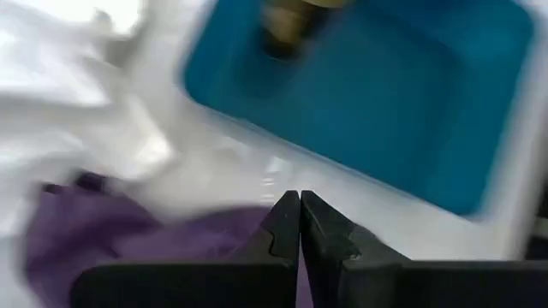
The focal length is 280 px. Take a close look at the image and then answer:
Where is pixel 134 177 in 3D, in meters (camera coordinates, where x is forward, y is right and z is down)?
(0.226, -0.116, 0.017)

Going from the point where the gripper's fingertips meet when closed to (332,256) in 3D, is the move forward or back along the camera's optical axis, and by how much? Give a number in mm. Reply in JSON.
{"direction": "back", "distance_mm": 45}

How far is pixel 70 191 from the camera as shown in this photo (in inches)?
7.58

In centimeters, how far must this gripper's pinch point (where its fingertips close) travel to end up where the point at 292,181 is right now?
14.9

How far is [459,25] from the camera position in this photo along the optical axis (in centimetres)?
28.1

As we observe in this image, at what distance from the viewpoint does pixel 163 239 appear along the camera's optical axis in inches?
8.26

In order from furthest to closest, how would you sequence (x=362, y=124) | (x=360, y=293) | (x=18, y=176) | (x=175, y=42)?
(x=362, y=124) > (x=175, y=42) > (x=18, y=176) > (x=360, y=293)

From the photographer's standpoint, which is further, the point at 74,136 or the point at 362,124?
the point at 362,124

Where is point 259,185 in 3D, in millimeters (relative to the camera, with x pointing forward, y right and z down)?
(252, -15, 26)

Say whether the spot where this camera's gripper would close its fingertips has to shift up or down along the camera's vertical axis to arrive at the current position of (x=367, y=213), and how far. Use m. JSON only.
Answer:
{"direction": "down", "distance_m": 0.037}

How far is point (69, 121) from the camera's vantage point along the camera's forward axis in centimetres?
21.1

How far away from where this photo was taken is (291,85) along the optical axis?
25.8 centimetres

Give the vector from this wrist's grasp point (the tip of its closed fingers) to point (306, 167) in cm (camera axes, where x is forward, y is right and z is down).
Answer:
(15.1, 1.8, -0.9)

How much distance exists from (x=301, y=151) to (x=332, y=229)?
190 millimetres

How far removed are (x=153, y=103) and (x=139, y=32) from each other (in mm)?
61

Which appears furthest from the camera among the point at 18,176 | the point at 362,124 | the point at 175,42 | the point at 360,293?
the point at 362,124

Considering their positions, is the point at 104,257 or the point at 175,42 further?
the point at 175,42

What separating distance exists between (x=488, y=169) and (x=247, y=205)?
0.697ft

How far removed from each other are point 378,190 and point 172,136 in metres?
0.201

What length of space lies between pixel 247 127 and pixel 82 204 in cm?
13.8

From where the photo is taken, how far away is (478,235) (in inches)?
11.63

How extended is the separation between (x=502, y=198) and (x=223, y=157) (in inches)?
11.97

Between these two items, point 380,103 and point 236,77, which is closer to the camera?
point 236,77

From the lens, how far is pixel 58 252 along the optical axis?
0.634 ft

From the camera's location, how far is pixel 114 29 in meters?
0.220

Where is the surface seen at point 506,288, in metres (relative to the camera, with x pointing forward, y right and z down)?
(0.035, 0.030, 0.017)

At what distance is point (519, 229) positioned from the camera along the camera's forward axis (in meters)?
0.306
